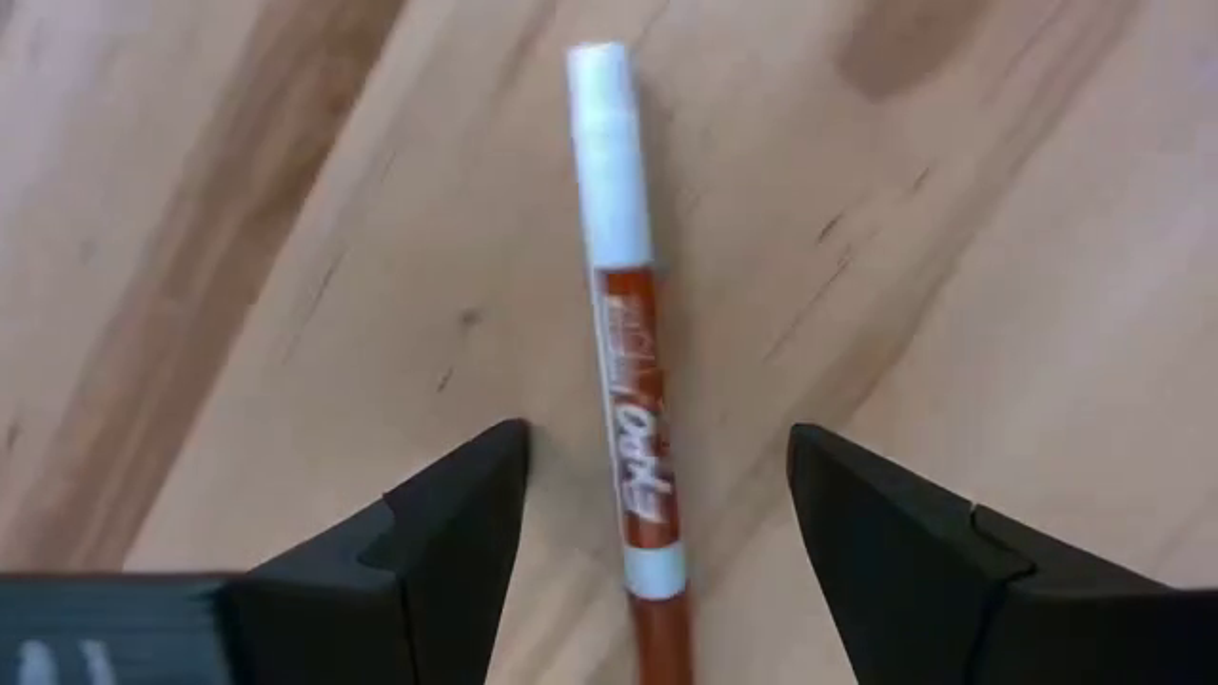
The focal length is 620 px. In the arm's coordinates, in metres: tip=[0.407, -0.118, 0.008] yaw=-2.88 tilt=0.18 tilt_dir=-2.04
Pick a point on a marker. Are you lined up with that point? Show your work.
Marker: pixel (625, 381)
Where the gripper would land: (670, 455)
Gap right in the picture ≈ -0.009 m
Gap up in the picture ≈ 0.016 m
Picture right, in the arm's axes = (cos(yaw), sin(yaw)) = (cos(-2.88), sin(-2.88)) = (-0.966, -0.259)
Picture up, in the arm's axes = (-sin(yaw), cos(yaw)) = (0.259, -0.966)
Move = gap right × picture right + gap up × picture up = -0.009 × (-0.966, -0.259) + 0.016 × (0.259, -0.966) = (0.013, -0.013) m
Goal = tip + move = (0.407, -0.118) + (0.013, -0.013) = (0.420, -0.131) m
Distance to move = √(0.013² + (-0.013)²) = 0.018 m
Lined up (within 0.02 m)? 0.018 < 0.02, so yes
